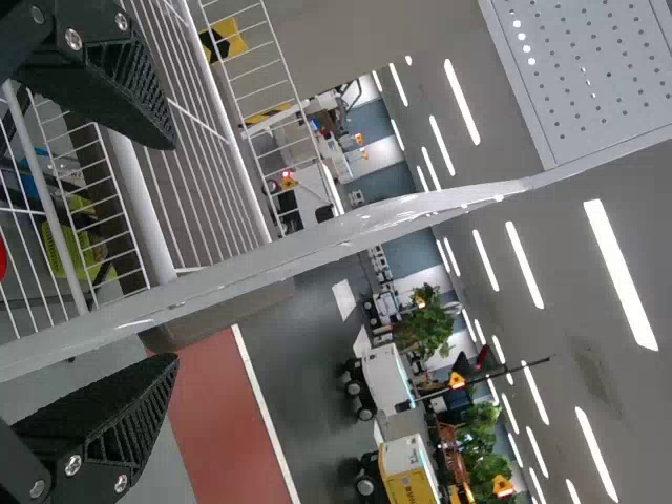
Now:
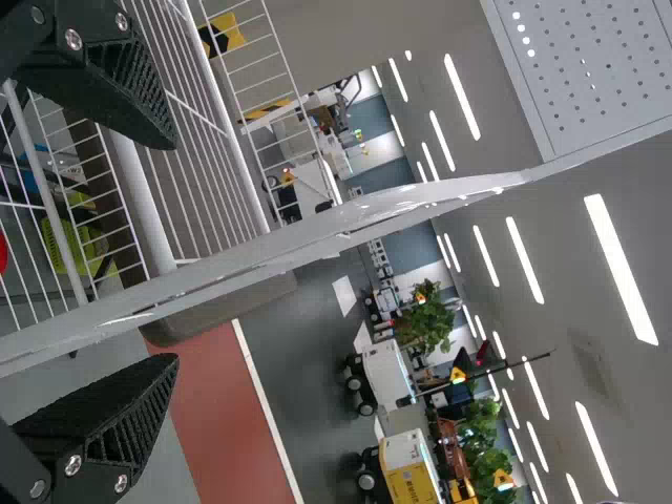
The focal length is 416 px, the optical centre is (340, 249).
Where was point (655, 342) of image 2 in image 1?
[655, 348]
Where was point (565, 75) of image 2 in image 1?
[565, 83]
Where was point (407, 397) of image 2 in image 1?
[407, 402]
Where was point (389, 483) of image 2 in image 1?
[388, 489]
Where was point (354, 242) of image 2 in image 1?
[355, 249]
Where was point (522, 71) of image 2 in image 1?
[522, 79]
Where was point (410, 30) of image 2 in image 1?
[410, 36]
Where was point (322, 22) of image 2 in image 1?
[323, 28]
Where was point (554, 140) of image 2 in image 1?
[555, 147]
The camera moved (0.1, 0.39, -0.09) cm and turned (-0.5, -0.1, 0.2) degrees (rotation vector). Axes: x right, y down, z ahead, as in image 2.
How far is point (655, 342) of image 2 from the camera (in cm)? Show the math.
Same point in image 1: (655, 348)
Lens distortion: small
With the camera's turn undone = (655, 348) rotated by (0.5, 0.1, -0.2) degrees = (656, 343)
Parallax in x = 656 - 655 = 1 px, too small to triangulate
Depth by eye ≈ 309.6 cm
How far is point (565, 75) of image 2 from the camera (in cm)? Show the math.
Same point in image 1: (565, 83)
Lens distortion: small
With the camera's turn undone = (565, 83) rotated by (0.5, 0.1, -0.2) degrees = (566, 78)
Parallax in y = 78 - 75 = 3 px, too small to triangulate
Depth by eye ≈ 47.8 cm
